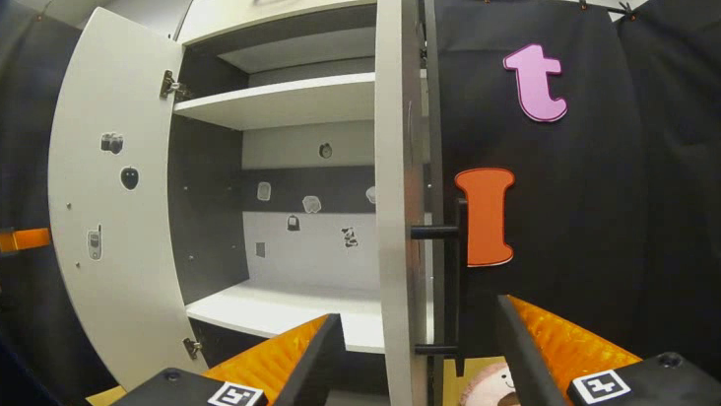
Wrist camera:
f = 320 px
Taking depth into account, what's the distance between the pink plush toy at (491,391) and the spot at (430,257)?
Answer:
I get 18.4 inches.
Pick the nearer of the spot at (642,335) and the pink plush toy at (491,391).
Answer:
The pink plush toy at (491,391) is in front.
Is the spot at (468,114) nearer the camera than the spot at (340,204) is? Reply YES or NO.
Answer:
NO
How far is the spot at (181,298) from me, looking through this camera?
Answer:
Roughly 22.1 inches from the viewpoint.
